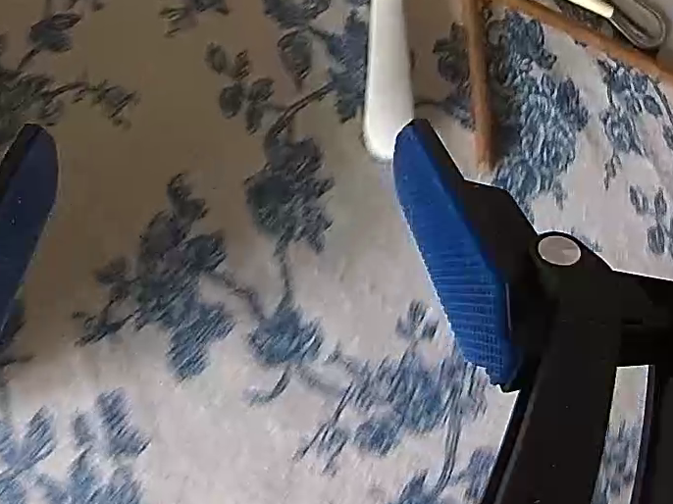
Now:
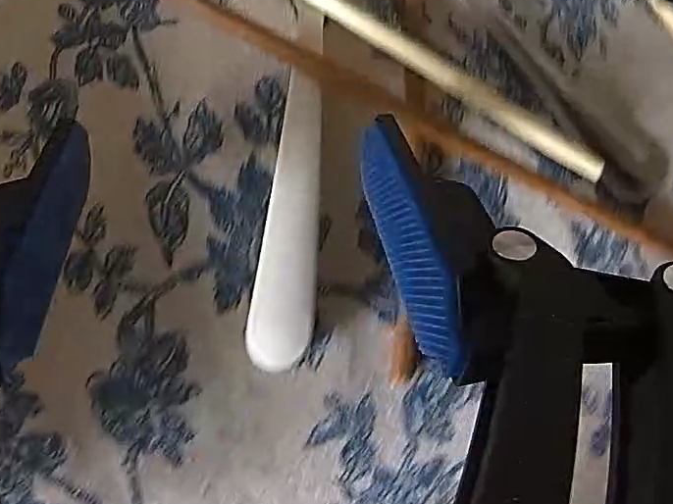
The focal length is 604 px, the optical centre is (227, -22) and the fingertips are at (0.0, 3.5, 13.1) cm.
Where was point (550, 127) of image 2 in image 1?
out of view
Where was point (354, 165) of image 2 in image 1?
[426, 13]
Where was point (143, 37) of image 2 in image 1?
out of view
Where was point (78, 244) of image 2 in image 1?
[228, 83]
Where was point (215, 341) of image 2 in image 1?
[341, 144]
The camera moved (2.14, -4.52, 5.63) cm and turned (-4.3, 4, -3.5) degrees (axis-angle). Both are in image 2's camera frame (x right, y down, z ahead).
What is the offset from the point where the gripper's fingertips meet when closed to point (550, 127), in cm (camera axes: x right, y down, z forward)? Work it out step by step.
Match in image 1: out of view, so can't triangulate
Depth by eye ≈ 13.8 cm
Right of the camera ≈ 8.4 cm
Down from the camera ≈ 3.9 cm
Offset = (right, down, depth) − fingertips = (8.4, 3.9, 13.8) − (0.0, 3.5, 13.1) = (8.4, 0.4, 0.7) cm
Between the fingers? no
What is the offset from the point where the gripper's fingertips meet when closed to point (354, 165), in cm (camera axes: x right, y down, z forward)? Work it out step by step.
Match in image 1: (426, 13)
Lens distortion: small
Without the rotation = (426, 13) rotated by (4.3, -4, 3.5) degrees = (379, -22)
Disparity in y = -22 − 165 = -187 px
Pixels from centre = -22 − (-22) = 0 px
Depth = (focal length × move down − pixels from centre × move ahead) ÷ disparity = (604 × (-4.52) − 0 × 5.63) ÷ (-187) = (-2730.08 − 0) ÷ (-187) = -2730.08 ÷ (-187) = 14.6 cm
Right of the camera ≈ 3.2 cm
Down from the camera ≈ 4.8 cm
Offset = (right, down, depth) − fingertips = (3.2, 4.8, 14.6) − (0.0, 3.5, 13.1) = (3.2, 1.3, 1.5) cm
Between the fingers? maybe
